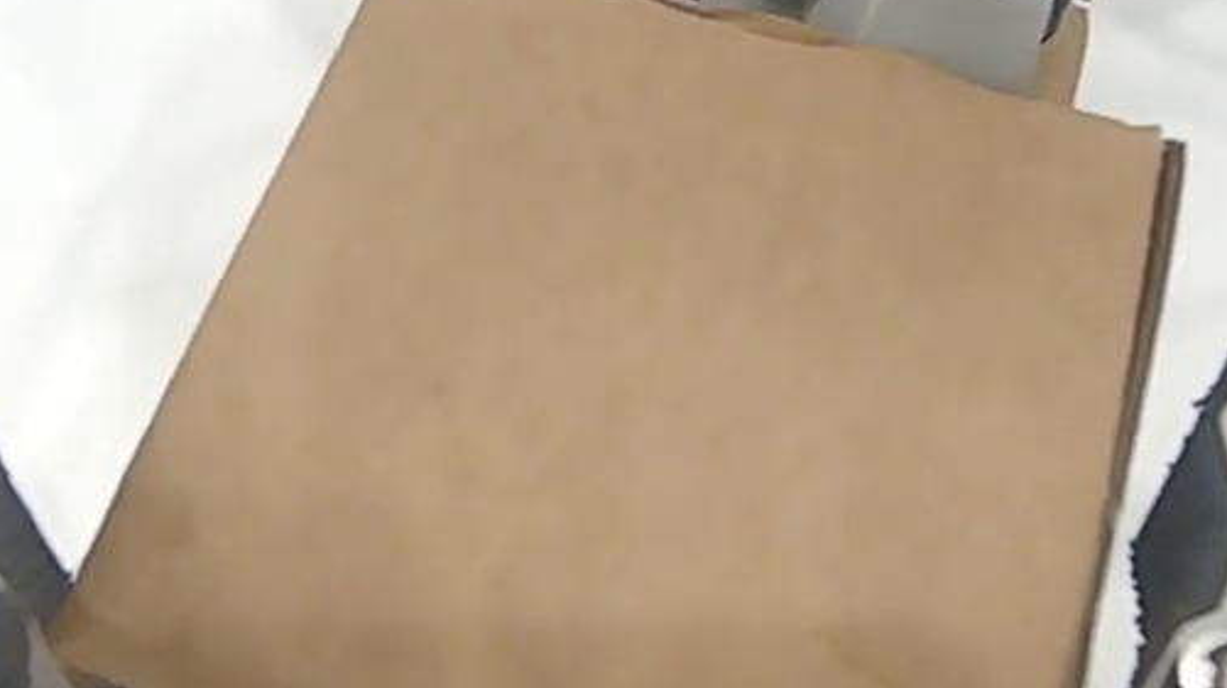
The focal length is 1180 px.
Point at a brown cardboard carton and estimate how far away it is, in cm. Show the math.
Pixel: (637, 456)
Endpoints: (228, 269), (1098, 587)
Size in the image = √((1098 − 228)² + (587 − 269)²) = 926 px
Real size ≈ 8.3 cm
Distance from the camera = focal length × real size ÷ size in the image = 1180 × 8.3 ÷ 926 = 10.6 cm
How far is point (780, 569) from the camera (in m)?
0.095
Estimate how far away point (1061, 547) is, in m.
0.099
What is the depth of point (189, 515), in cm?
9.8
